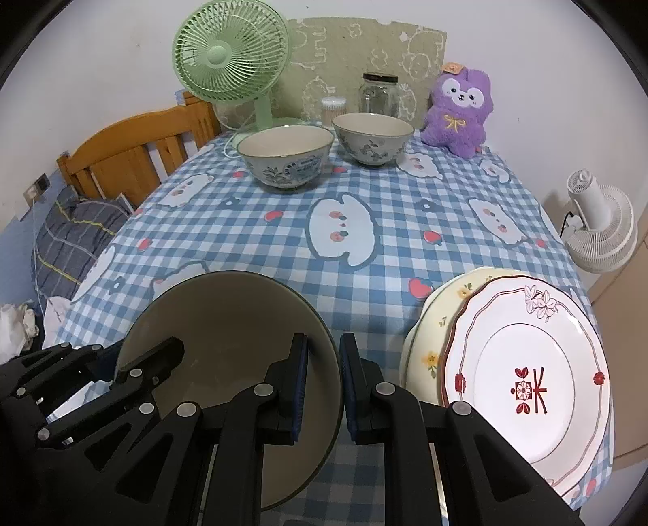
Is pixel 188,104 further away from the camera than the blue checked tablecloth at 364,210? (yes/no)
Yes
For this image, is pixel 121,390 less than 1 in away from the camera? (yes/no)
No
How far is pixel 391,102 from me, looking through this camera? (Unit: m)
~0.392 m
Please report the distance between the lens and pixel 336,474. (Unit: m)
~0.126 m
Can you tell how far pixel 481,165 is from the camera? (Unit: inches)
~15.2 in
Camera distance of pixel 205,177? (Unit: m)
~0.364 m
